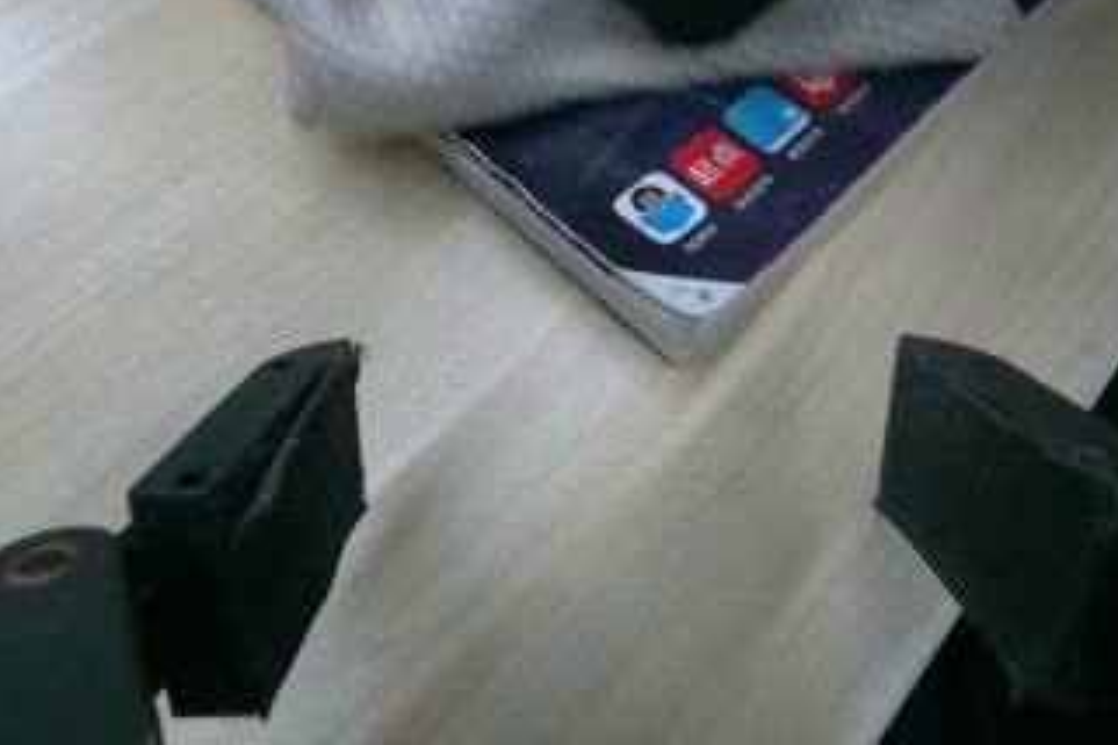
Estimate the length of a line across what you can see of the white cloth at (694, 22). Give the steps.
Physical size: about 12.9 cm
Edge pixels: (287, 22), (1015, 22)
Apparent size = 1015 - 287 = 728 px
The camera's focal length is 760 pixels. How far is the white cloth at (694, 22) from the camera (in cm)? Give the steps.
Distance = focal length * physical size / apparent size = 760 * 12.9 / 728 = 13.5 cm
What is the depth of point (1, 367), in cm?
12.5
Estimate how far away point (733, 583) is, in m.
0.112
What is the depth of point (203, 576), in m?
0.063
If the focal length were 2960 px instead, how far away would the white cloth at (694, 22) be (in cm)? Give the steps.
Distance = focal length * physical size / apparent size = 2960 * 12.9 / 728 = 52.5 cm
